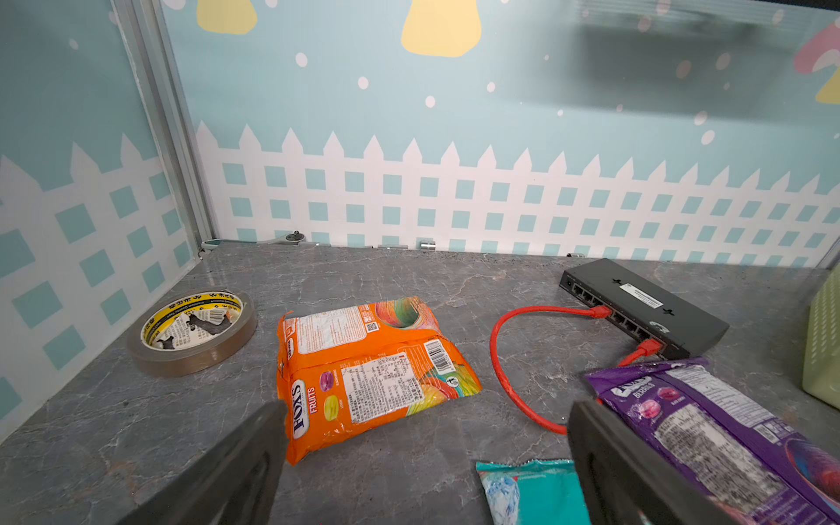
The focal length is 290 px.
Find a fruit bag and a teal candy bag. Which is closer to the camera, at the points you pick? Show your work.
Fruit bag: pixel (369, 363), depth ≈ 26.3 cm
Teal candy bag: pixel (535, 493), depth ≈ 19.1 cm
Depths: 19.1 < 26.3
Closer: teal candy bag
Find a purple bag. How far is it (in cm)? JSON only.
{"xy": [748, 460], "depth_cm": 21.0}
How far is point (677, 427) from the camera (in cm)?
23.1
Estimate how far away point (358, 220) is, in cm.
50.2
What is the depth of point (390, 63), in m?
0.41
